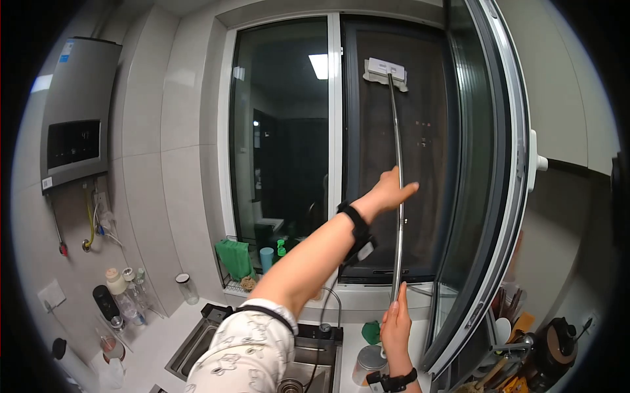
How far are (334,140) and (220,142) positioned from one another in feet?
1.634

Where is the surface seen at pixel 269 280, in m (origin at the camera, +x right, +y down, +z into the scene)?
(-0.065, 0.104, 0.251)

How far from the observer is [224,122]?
0.768 m

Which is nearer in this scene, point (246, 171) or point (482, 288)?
point (482, 288)

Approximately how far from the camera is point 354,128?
2.592ft

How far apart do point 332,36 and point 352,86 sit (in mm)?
246

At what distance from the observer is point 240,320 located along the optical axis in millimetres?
183

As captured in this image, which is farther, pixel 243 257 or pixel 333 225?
pixel 243 257

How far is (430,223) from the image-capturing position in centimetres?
86.0

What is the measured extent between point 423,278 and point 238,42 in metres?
1.528

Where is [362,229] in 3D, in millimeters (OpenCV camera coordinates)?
(70, 42, 310)

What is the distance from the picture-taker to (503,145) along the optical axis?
22.6cm

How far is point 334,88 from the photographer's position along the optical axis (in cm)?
68.4

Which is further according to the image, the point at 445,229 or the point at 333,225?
the point at 445,229

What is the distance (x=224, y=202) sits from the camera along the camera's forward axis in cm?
85.8

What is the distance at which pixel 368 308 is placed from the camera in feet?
2.599

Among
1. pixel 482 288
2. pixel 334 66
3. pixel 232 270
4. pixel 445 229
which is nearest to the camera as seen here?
pixel 482 288

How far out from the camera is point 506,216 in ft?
0.800

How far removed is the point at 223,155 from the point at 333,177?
492mm

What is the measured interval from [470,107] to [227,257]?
1.195 metres

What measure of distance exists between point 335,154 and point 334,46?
1.535 feet

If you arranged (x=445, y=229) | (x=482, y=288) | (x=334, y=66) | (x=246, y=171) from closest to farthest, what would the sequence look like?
(x=482, y=288) < (x=334, y=66) < (x=445, y=229) < (x=246, y=171)

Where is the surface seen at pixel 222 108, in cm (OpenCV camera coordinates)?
(-43.0, -42.2, 75.2)
